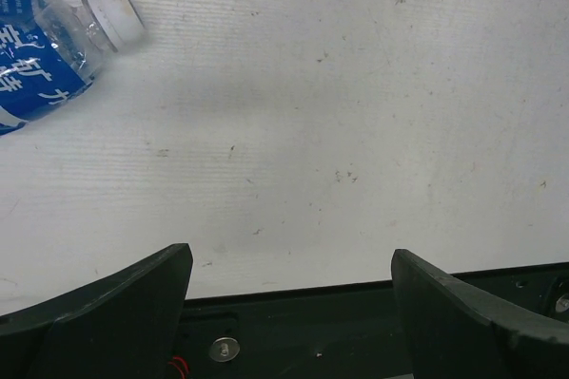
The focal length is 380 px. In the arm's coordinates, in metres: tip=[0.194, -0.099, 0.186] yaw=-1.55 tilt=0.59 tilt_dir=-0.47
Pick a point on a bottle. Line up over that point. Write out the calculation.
Bottle: pixel (55, 43)
Where the gripper would land: (235, 157)
Error right in the image: about -0.096 m
Error up in the image: about 0.082 m
Image right, in the arm's axes = (cos(yaw), sin(yaw)) = (cos(-1.55), sin(-1.55)) = (0.021, -1.000)
Image up, in the arm's axes = (-sin(yaw), cos(yaw)) = (1.000, 0.021)
Move = error right * image right + error up * image up = -0.096 * (0.021, -1.000) + 0.082 * (1.000, 0.021) = (0.080, 0.098) m
Target = tip + move = (0.194, -0.099) + (0.080, 0.098) = (0.274, -0.001) m
Distance to move = sqrt(0.080^2 + 0.098^2) = 0.127 m
Lined up before moving (within 0.02 m)? 0.127 >= 0.02, so no
